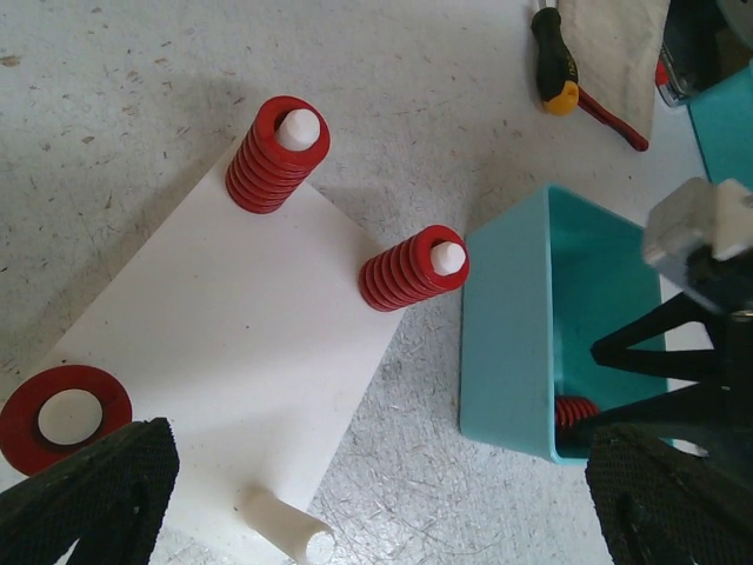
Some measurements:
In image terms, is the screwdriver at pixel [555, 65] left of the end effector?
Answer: no
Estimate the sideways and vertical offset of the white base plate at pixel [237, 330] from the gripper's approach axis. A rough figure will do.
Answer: left 67 mm / down 33 mm
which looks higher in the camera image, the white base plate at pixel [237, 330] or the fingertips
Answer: the white base plate at pixel [237, 330]
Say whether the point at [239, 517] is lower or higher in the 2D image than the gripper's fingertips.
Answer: lower
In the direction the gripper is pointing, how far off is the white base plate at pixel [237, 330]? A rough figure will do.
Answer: 102 mm
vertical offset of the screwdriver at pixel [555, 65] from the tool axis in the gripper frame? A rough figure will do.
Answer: up 75 mm
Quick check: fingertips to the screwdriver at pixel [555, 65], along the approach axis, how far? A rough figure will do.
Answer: 347 mm
